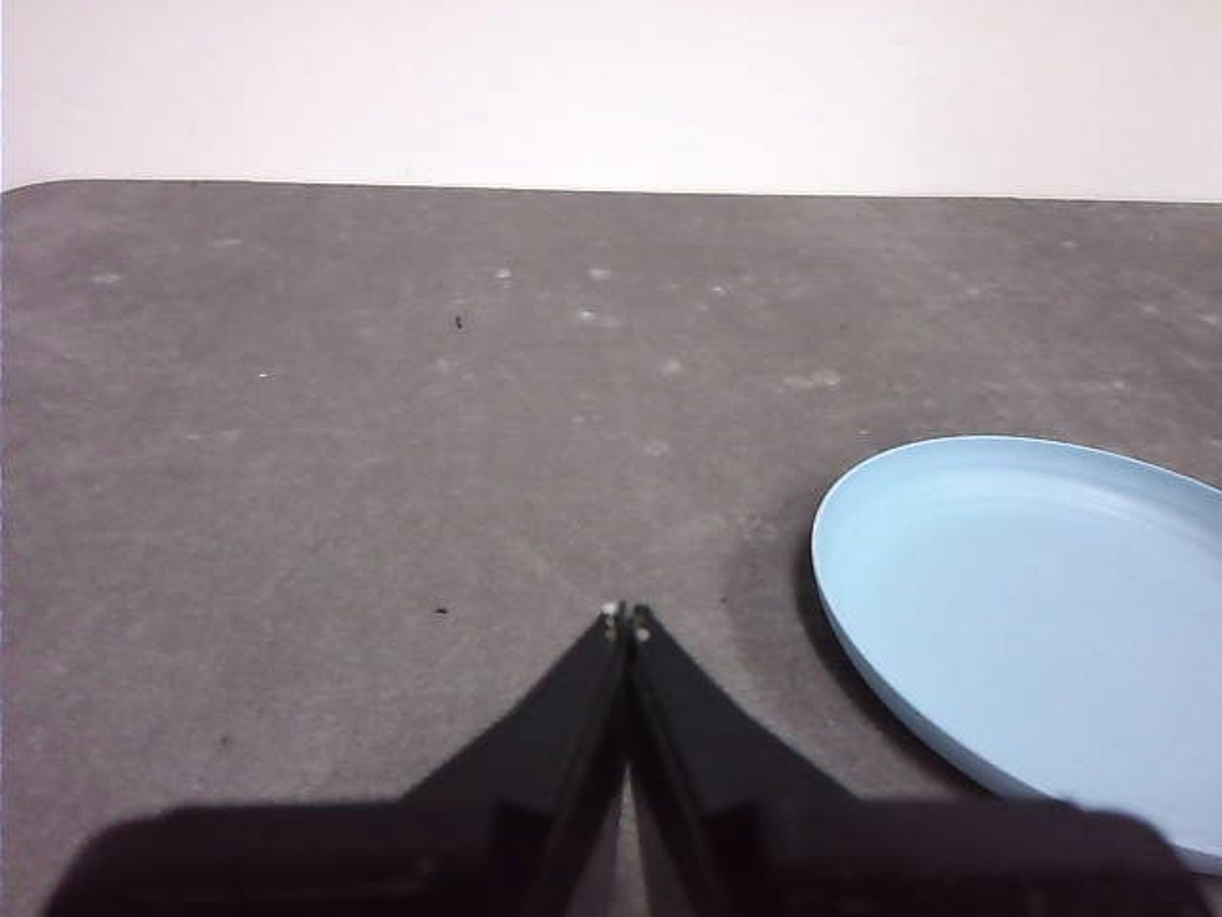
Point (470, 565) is 0 mm above the table.
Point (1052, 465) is 17 mm above the table.
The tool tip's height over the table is 113 mm.
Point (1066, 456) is 21 mm above the table.
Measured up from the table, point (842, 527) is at 16 mm.
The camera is 207 mm above the table.
